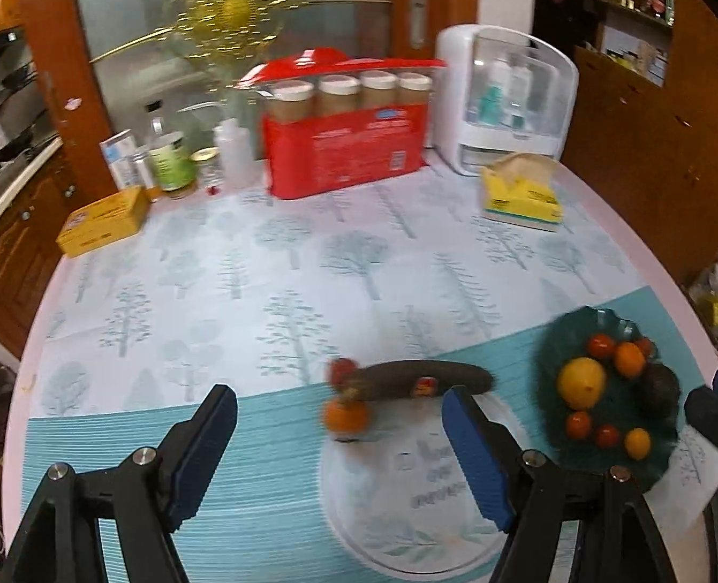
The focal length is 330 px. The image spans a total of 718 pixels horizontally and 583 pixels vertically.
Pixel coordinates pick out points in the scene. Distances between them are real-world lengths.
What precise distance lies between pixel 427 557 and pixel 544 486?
0.227 m

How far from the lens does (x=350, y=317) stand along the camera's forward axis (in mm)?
369

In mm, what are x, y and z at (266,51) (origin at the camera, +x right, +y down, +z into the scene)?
(-164, -459, 485)

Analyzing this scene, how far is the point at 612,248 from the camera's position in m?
0.468

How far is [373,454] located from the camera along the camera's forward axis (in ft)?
0.887

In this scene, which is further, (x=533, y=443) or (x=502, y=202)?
(x=502, y=202)

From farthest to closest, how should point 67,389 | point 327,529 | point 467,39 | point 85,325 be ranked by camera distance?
point 467,39 > point 85,325 > point 67,389 > point 327,529

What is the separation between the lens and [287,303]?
381 millimetres

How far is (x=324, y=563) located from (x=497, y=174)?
1.804 feet

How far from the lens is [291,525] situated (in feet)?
0.733

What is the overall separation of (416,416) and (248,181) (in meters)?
0.483

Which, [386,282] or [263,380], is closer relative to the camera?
[263,380]

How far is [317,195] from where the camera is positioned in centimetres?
52.7

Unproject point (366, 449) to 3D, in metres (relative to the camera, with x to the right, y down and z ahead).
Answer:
(0.008, 0.142, 0.273)

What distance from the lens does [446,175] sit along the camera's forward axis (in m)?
0.578

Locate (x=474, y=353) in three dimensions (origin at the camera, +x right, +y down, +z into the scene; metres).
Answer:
(0.126, 0.066, 0.338)

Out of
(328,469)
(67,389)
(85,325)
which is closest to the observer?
(328,469)

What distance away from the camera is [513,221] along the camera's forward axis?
1.589 ft

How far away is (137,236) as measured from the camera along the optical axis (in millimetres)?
473

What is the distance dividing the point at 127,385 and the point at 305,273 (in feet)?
0.858

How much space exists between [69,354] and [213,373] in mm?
243

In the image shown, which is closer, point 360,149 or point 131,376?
point 131,376

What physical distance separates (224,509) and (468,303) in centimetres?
34.5
